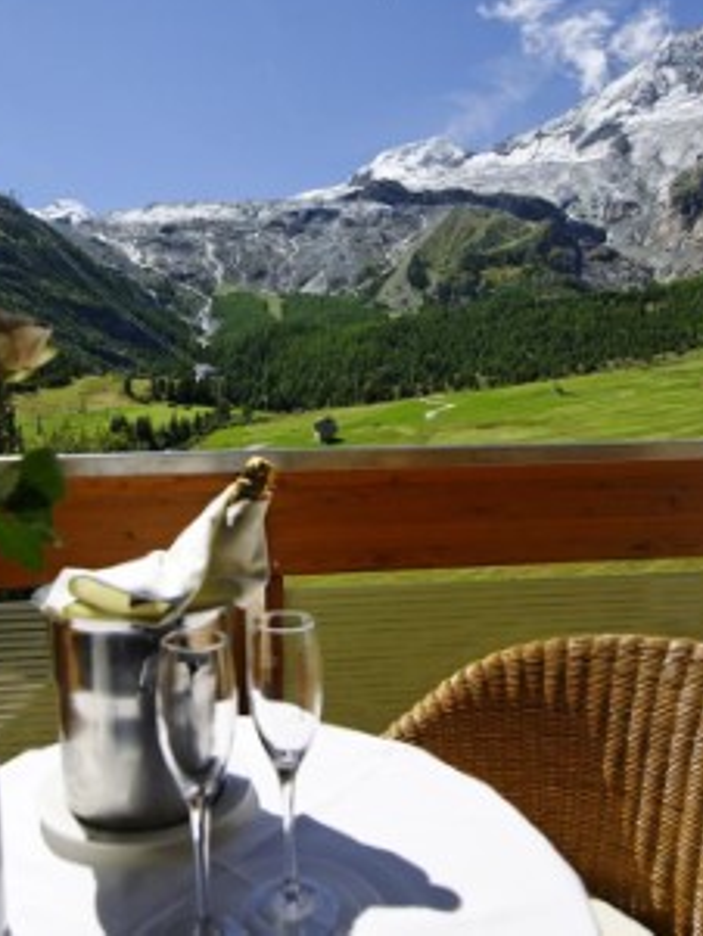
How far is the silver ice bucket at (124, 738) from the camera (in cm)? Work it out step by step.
Edge pixels: (105, 621), (129, 832)
True size ≈ 20.5 cm
Apparent size = √((129 - 105)² + (832 - 621)²) = 212 px
Focal length ≈ 1000 px
Distance from the camera = focal length · true size / apparent size = 1000 · 20.5 / 212 = 96.7 cm
